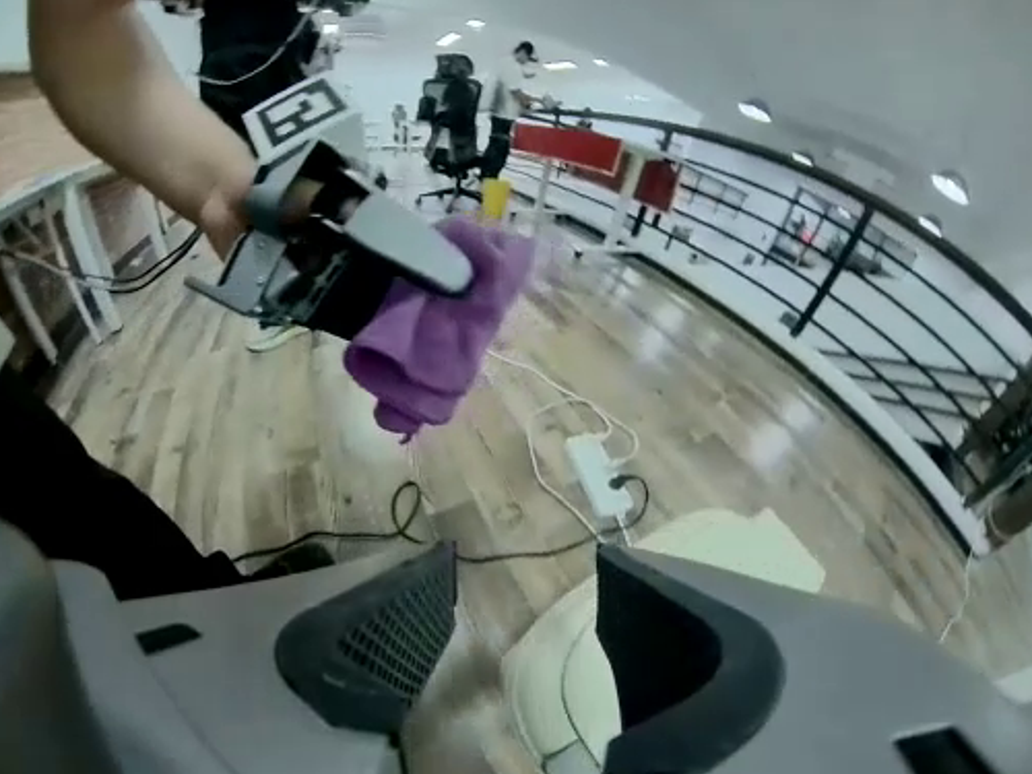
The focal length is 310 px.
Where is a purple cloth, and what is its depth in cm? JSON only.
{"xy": [420, 358], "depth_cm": 16.8}
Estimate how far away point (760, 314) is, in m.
1.648
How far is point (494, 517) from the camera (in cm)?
63.9
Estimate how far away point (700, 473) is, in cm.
80.4
